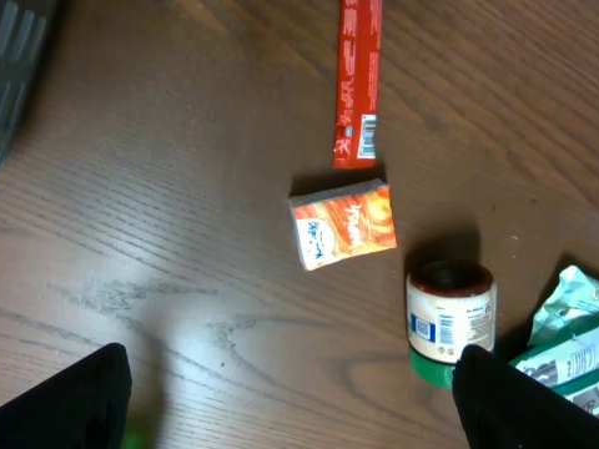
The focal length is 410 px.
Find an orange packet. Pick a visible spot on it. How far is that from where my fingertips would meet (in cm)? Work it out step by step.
Where the fingertips would meet: at (284, 368), depth ≈ 9.5 cm
Orange packet: at (342, 217), depth ≈ 29.3 cm
Forward = object depth - fingertip depth = 29.3 - 9.5 = 19.8 cm
Right of the fingertips ≈ 4.0 cm
Down from the fingertips ≈ -3.9 cm
Straight-line distance = sqrt(forward^2 + right^2 + down^2) = sqrt(19.8^2 + 4.0^2 + (-3.9)^2) = 20.6 cm
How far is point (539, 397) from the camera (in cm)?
6.7
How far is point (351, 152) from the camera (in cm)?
30.4
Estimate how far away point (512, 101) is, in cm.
32.4
